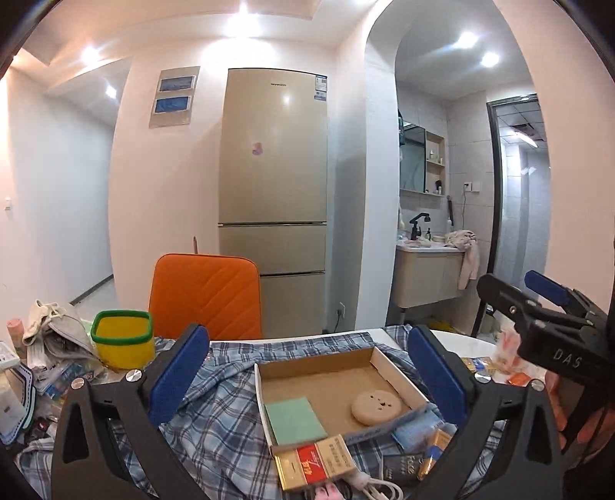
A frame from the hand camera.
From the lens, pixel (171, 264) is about 0.61 m away.
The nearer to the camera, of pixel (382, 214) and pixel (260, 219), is pixel (260, 219).
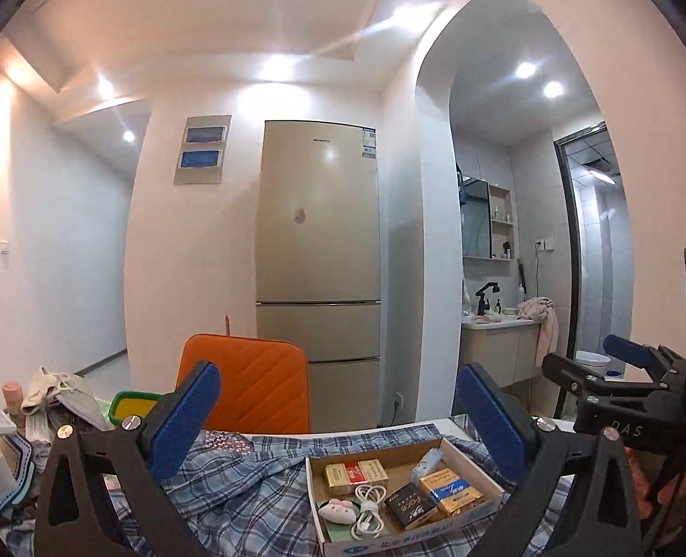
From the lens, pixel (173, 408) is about 0.07 m away.
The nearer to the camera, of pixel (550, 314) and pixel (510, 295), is pixel (550, 314).
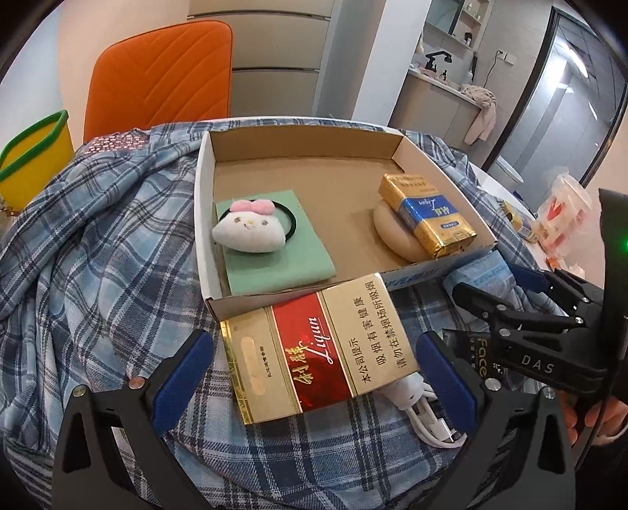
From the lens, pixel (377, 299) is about 0.11 m away.
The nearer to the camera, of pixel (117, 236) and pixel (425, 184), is pixel (117, 236).
